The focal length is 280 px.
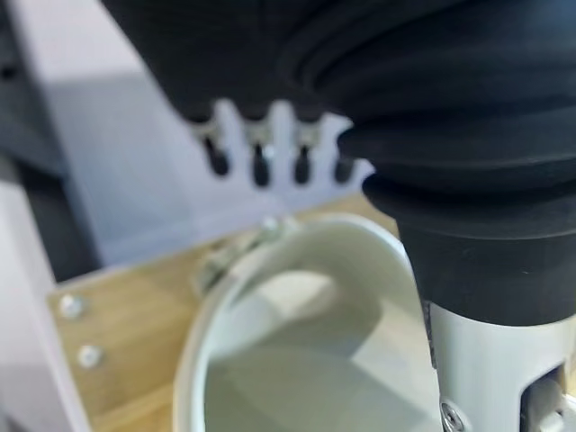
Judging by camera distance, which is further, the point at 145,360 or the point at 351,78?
the point at 145,360

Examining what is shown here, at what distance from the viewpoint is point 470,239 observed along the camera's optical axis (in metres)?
0.07

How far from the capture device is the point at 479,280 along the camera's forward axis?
0.234 ft

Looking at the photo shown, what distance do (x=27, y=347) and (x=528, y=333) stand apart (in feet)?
0.78

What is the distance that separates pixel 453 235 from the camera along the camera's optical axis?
6.4cm

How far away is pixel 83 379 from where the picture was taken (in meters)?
0.15

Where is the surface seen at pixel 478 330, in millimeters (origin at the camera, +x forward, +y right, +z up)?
(77, 50, -27)

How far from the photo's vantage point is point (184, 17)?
0.06 m

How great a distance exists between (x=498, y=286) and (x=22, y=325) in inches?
9.13

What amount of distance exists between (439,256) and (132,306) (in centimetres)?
15.9

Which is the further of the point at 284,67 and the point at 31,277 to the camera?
the point at 31,277

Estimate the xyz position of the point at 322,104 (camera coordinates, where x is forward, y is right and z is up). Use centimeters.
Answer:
(7.9, 0.8, 3.6)

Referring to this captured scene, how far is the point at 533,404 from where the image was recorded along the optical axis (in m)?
0.09

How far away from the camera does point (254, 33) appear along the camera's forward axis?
6.5 cm

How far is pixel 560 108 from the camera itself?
0.05m

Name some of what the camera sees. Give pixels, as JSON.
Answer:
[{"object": "pale slipper", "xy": [297, 361]}]

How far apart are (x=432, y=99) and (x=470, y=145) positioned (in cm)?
1.2
